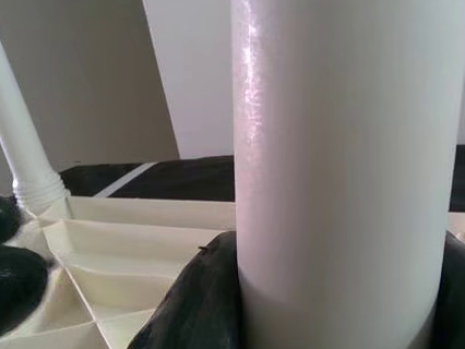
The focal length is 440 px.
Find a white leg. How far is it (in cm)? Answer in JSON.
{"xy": [352, 40], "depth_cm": 5.7}
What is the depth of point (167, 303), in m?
0.07
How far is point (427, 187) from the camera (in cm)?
6.4
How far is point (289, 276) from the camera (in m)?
0.07
